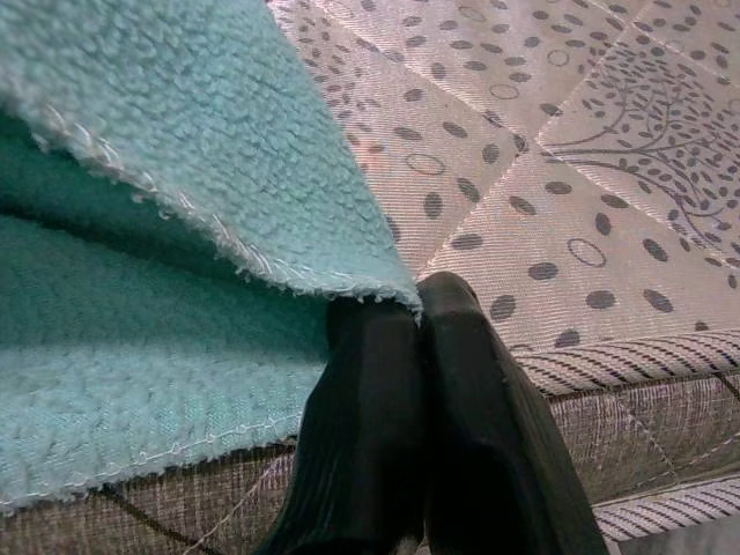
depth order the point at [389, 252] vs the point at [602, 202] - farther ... point at [602, 202]
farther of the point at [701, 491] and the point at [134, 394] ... point at [701, 491]
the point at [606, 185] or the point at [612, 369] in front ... point at [612, 369]
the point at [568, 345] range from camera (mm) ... 115
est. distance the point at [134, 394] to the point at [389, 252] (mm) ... 54
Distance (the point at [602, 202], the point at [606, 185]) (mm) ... 9
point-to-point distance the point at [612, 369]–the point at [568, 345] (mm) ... 12
